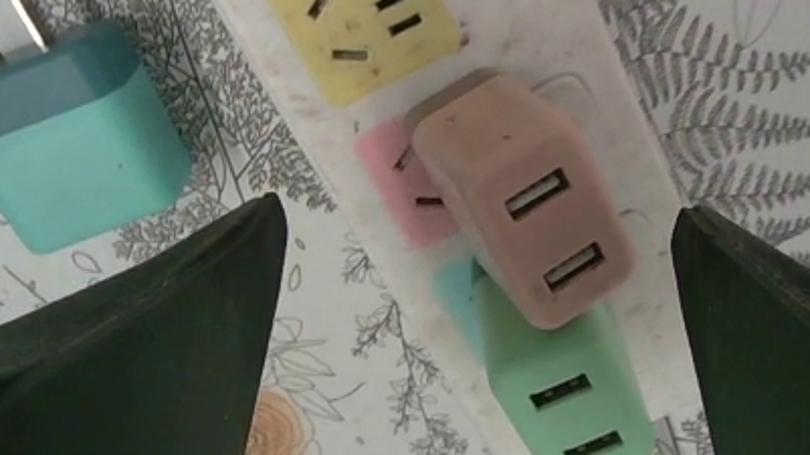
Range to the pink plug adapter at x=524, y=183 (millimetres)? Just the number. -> 144
